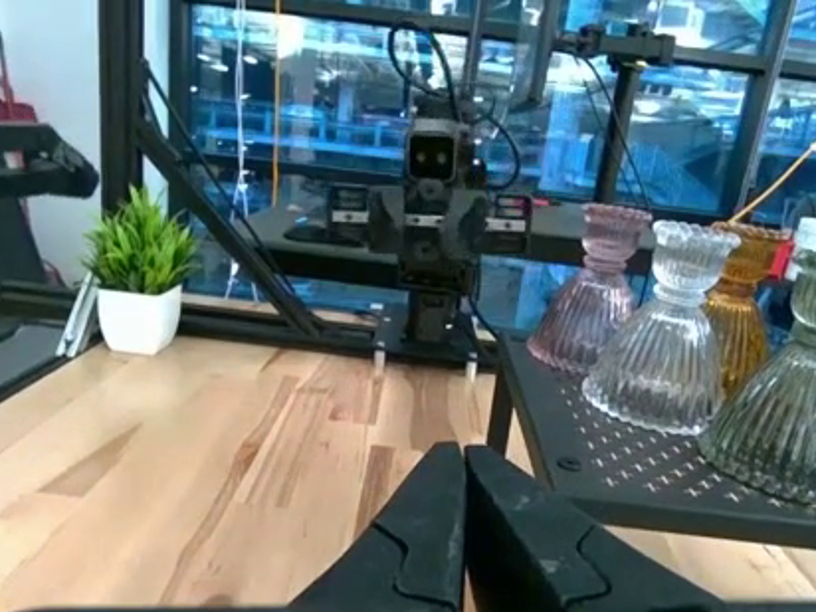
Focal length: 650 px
### For my lab report, what is the width of the small plant at (141,238)? Give it in millimeters.
around 100 mm

### How far does the black tray at (632,474) sit from the small plant at (141,238)? Give it in millimeters.
around 573 mm

### In terms of depth, which comes first from the camera: the black tray at (632,474) or the small plant at (141,238)?
the black tray

